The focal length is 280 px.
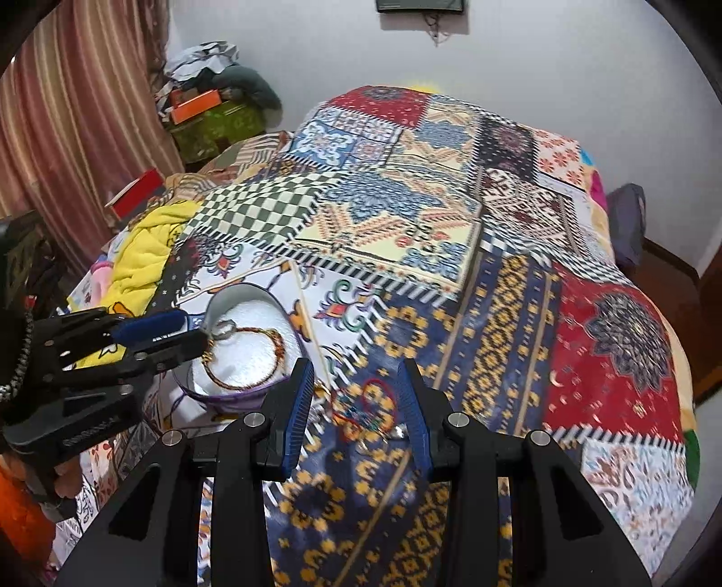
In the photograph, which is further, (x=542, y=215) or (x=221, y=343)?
(x=542, y=215)

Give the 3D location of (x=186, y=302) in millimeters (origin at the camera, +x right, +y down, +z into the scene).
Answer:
(-170, 4, 251)

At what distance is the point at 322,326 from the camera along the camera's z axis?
22.4 cm

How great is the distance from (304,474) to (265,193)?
0.989 feet

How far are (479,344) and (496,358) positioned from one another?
0.018 meters

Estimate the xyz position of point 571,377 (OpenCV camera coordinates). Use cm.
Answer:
(16.6, 5.9, 15.7)

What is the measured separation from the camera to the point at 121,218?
0.832 metres

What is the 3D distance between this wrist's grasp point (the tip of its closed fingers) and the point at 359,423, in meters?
0.064

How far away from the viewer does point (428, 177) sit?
0.408 metres

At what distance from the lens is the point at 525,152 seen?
462 mm

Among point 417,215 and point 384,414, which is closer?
point 384,414

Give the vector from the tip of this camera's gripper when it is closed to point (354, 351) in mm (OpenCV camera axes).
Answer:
(1, 4, 81)

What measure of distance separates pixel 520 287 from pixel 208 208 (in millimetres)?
440

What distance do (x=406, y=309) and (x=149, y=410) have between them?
0.760 ft

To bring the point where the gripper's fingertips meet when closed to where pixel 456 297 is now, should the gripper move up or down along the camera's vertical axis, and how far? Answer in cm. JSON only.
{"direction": "up", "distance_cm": 3.7}

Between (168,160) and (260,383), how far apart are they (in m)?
1.857

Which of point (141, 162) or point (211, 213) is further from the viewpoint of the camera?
point (141, 162)

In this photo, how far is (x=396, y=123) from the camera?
547mm

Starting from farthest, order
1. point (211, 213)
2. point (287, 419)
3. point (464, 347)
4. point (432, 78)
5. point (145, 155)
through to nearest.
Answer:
1. point (145, 155)
2. point (432, 78)
3. point (211, 213)
4. point (464, 347)
5. point (287, 419)

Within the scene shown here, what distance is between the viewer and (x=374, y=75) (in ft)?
3.492

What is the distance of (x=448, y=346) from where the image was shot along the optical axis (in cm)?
20.3

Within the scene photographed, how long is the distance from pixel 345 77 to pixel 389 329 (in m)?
1.483

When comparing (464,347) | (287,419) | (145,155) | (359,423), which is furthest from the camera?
(145,155)

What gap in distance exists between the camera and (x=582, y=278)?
0.238m

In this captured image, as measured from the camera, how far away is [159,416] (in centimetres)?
16.9

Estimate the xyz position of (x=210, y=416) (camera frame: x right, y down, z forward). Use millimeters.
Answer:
(-103, 85, 171)

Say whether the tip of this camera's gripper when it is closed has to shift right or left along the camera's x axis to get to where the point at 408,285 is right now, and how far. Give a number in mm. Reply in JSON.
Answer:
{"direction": "right", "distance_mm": 44}
